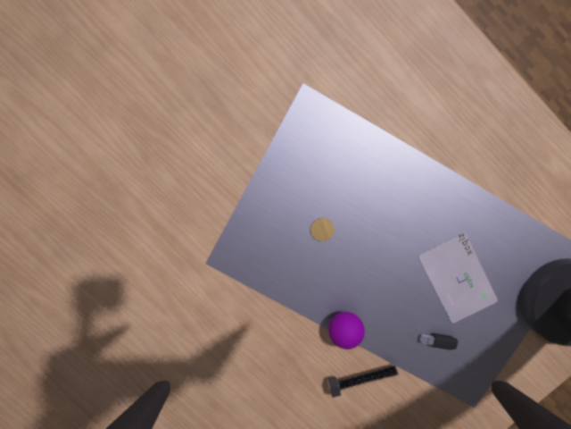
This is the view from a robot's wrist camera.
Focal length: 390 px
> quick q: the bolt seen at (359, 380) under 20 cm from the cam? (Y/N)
N
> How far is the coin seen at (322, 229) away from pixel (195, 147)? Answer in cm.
15.4 cm
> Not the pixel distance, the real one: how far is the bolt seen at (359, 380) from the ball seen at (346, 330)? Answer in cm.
7.5 cm
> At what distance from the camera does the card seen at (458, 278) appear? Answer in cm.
41.8 cm
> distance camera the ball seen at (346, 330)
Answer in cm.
39.1 cm
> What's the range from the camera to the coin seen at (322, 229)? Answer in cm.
40.9 cm
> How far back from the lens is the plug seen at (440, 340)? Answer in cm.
41.9 cm
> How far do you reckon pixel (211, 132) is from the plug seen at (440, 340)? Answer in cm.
32.3 cm
